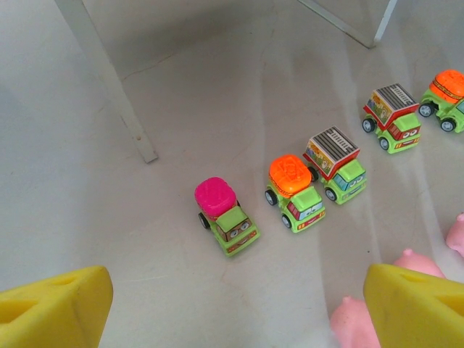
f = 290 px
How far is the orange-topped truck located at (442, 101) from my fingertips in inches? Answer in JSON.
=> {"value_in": 10.4}
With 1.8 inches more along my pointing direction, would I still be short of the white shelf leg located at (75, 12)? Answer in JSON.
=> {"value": true}
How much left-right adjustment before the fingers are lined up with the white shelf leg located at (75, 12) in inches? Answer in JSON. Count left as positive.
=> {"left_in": 3.3}
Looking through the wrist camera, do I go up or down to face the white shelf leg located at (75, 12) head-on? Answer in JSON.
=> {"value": "up"}
